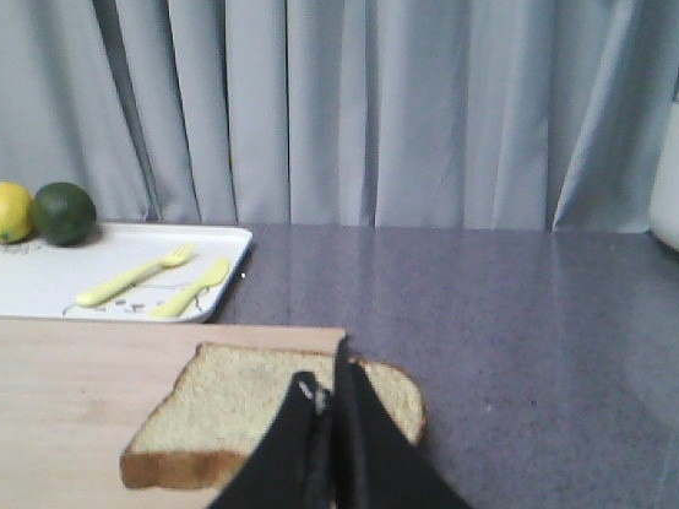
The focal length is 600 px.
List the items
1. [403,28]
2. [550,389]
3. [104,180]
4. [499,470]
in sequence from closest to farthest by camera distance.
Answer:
[499,470], [550,389], [403,28], [104,180]

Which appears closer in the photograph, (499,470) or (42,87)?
(499,470)

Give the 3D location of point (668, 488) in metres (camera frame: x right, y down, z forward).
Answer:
(0.168, 0.119, 0.318)

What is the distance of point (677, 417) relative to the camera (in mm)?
382

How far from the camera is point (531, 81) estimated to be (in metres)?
0.705

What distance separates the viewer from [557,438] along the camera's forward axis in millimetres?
357

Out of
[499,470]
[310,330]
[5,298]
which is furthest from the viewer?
[5,298]

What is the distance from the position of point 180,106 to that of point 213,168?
3.44 inches

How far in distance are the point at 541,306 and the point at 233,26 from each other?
0.476m

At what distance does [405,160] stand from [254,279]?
269mm

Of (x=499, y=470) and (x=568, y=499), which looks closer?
(x=568, y=499)

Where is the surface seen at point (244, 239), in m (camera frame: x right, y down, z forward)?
(-0.110, -0.017, 0.692)

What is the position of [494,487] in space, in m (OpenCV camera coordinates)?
(0.079, 0.119, 0.315)

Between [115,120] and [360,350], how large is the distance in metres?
0.471

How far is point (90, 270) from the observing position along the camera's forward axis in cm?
60.1

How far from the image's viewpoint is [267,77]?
0.732 m

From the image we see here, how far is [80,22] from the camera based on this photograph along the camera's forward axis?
706 mm

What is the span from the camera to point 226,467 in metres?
0.284

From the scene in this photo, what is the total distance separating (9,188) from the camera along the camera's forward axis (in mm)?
680

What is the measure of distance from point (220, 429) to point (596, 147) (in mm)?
603

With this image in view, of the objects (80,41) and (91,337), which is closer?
(91,337)

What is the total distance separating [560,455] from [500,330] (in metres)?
0.163

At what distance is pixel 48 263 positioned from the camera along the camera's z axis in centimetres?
61.8
